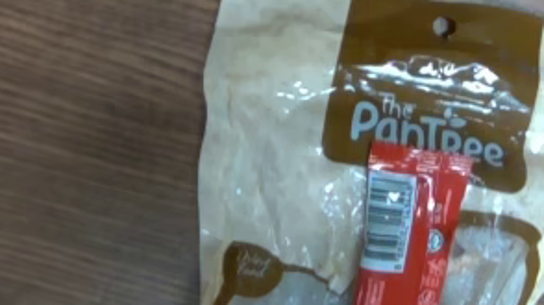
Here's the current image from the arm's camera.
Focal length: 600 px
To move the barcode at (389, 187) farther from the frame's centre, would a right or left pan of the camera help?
Left.
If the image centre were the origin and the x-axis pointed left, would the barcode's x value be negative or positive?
Negative.
